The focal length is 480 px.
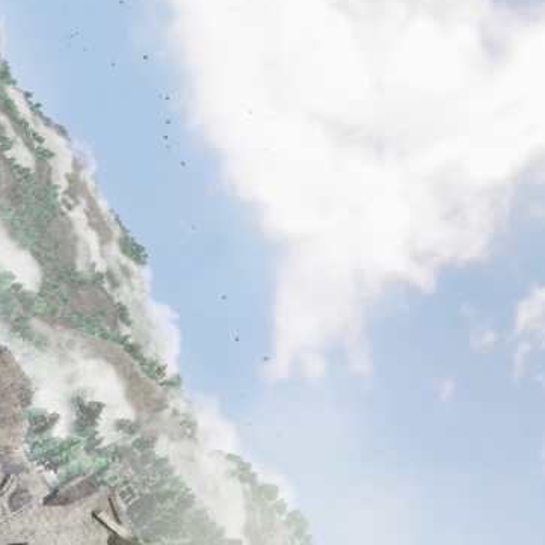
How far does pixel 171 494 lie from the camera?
7695 centimetres

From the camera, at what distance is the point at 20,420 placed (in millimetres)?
34651

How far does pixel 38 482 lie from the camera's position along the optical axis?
74991 millimetres

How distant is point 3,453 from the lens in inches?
1321

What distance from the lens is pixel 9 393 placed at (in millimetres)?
34838

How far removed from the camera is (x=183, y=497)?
76582 millimetres

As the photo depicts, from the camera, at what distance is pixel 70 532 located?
32.5 m

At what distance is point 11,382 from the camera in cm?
3521

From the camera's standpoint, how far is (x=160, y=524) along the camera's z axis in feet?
241
